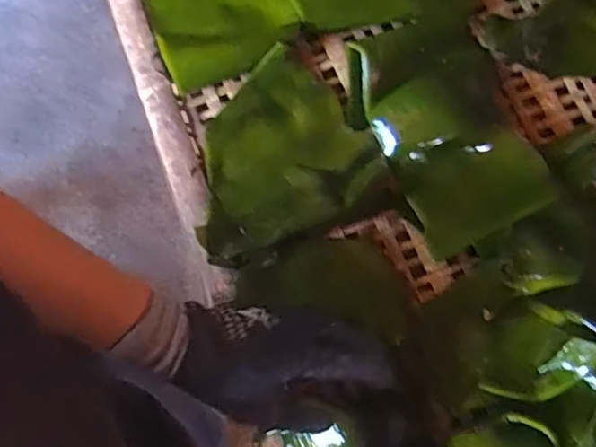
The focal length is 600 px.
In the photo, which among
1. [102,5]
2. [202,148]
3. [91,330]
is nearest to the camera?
[91,330]

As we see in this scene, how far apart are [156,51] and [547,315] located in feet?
1.637

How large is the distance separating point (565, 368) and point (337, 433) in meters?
0.227

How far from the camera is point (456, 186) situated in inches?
23.61

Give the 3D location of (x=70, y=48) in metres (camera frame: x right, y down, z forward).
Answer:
(-0.639, -0.491, 1.685)

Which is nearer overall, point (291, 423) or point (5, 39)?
point (291, 423)

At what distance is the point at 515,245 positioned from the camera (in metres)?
0.588

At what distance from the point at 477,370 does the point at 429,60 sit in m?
0.329

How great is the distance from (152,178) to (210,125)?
0.982m

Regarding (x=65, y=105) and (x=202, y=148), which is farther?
(x=65, y=105)

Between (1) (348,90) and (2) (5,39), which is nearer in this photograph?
(1) (348,90)

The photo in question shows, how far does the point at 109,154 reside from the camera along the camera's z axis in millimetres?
1618

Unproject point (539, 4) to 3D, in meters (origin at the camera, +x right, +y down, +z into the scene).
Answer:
(0.276, -0.251, 0.684)

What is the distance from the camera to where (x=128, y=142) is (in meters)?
1.614

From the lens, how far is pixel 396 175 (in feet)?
2.019

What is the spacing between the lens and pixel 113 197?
5.262ft

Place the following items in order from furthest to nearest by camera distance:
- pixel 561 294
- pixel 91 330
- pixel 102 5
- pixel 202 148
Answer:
pixel 102 5 > pixel 202 148 > pixel 561 294 > pixel 91 330

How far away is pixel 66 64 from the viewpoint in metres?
1.688

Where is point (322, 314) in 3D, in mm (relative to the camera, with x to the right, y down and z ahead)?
(26, 94, 620)

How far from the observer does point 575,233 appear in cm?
59.3

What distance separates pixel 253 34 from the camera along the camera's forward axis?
68.4 cm

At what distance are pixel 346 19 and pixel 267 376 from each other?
401 millimetres

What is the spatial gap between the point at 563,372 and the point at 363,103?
1.081 ft
